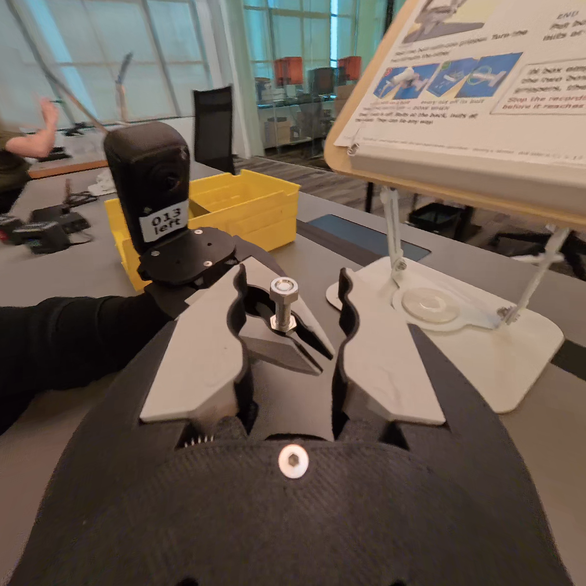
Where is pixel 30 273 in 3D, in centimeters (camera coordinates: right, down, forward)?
(-51.2, -3.9, 48.0)

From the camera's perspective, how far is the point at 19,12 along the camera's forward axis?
2919mm

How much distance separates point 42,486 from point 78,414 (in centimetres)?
5.7

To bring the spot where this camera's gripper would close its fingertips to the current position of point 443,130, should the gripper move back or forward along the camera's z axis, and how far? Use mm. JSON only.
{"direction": "forward", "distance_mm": 50}

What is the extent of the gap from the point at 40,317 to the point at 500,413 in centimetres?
41.5

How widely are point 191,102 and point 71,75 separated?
5.192ft

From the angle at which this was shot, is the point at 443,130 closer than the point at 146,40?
Yes

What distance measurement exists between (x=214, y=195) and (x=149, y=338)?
388 millimetres

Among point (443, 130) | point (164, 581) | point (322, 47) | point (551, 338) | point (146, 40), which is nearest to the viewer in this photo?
point (164, 581)

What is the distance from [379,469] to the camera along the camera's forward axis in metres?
0.049

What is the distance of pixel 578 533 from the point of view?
15.1cm

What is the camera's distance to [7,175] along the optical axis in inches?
58.93

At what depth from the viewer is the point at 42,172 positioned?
129.9 cm

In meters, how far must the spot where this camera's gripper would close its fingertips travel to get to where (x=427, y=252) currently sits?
0.353

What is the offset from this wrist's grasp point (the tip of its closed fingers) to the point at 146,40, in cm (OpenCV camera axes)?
(-214.8, -368.4, 344.8)

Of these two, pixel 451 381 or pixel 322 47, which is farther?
pixel 322 47

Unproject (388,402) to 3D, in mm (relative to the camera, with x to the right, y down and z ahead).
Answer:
(25, 29, 65)

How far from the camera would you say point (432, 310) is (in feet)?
0.965

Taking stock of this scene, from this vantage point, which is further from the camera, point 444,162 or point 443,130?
point 443,130

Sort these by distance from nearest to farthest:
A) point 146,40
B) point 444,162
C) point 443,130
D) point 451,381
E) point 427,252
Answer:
point 451,381 → point 444,162 → point 443,130 → point 427,252 → point 146,40

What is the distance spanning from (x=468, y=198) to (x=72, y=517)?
24.8 cm

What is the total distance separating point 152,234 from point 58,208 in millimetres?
968

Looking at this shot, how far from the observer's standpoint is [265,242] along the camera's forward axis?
44.0 cm

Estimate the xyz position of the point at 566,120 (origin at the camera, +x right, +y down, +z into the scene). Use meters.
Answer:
(0.171, -0.108, 0.154)

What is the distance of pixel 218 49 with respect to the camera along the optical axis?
396.2cm

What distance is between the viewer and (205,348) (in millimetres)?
80

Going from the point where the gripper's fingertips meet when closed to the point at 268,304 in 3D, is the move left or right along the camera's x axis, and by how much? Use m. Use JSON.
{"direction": "left", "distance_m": 0.020}
